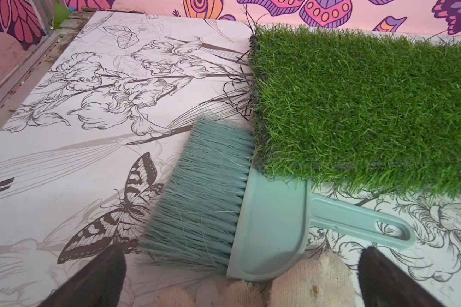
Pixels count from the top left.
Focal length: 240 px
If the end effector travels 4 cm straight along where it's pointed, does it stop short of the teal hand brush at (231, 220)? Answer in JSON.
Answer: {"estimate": true}
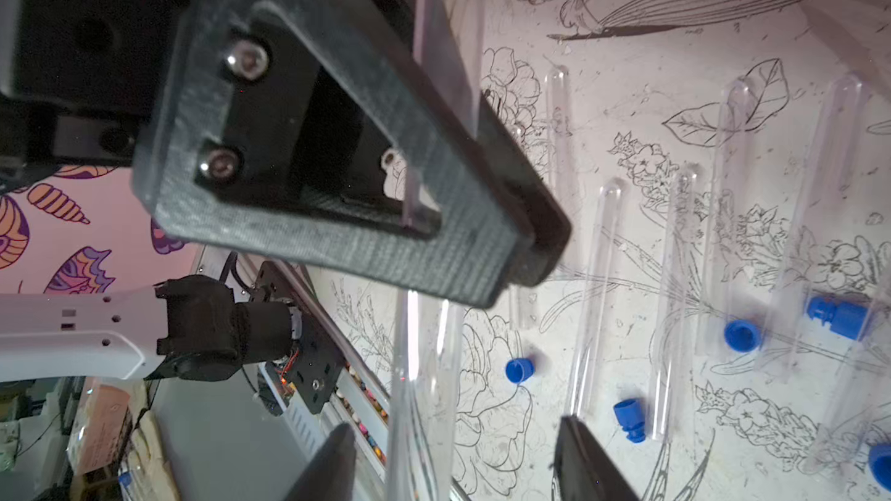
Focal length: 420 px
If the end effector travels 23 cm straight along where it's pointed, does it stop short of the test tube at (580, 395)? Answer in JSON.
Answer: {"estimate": false}
